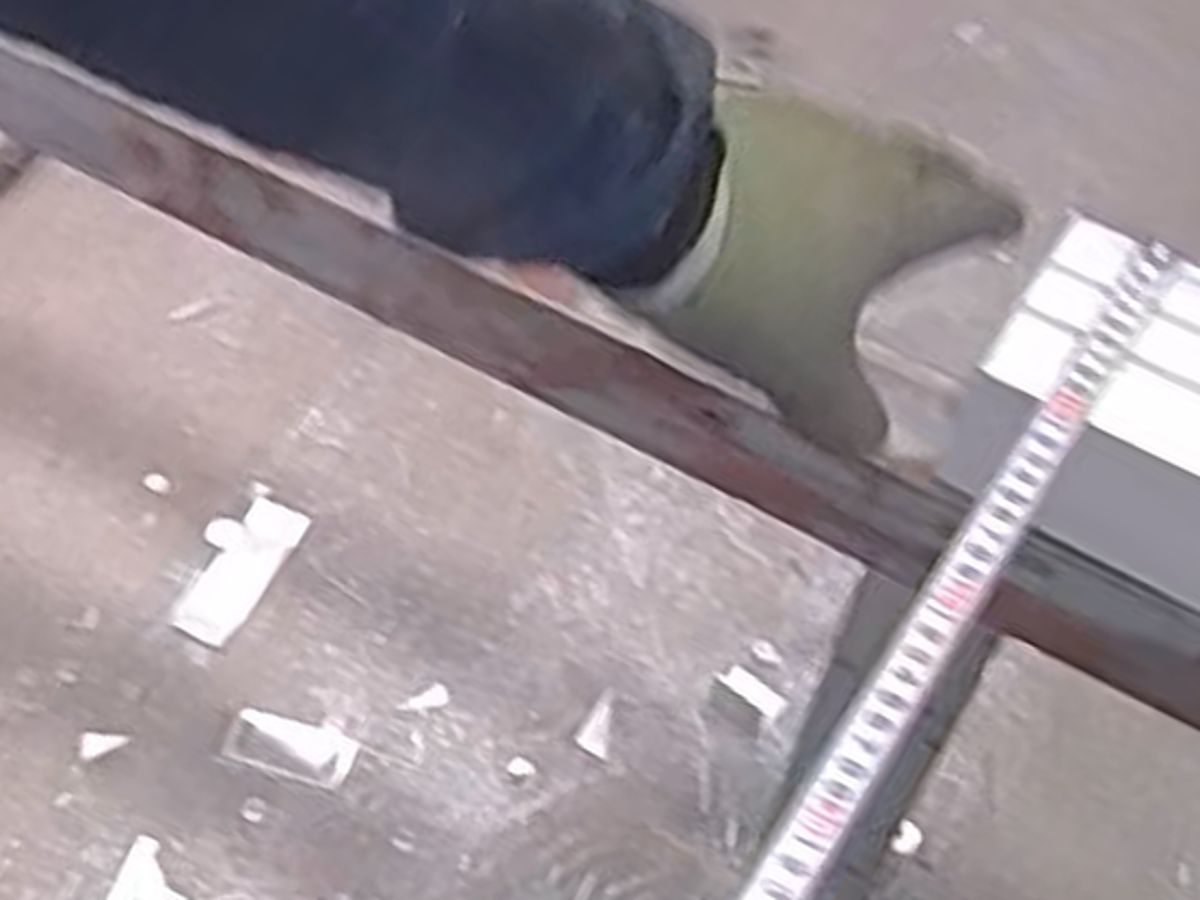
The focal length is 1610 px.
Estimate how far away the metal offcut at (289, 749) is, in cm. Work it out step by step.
Edges: (227, 729), (353, 766)
Actual span ≈ 9.9 cm
Span in the image = √((353 − 227)² + (766 − 729)²) = 131 px
Depth = focal length × actual span / span in the image = 1610 × 9.9 / 131 = 121.7 cm
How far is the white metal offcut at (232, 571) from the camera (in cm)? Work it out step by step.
Edges: (276, 502), (185, 635)
Actual span ≈ 13.0 cm
Span in the image = √((276 − 185)² + (635 − 502)²) = 161 px
Depth = focal length × actual span / span in the image = 1610 × 13.0 / 161 = 130.0 cm
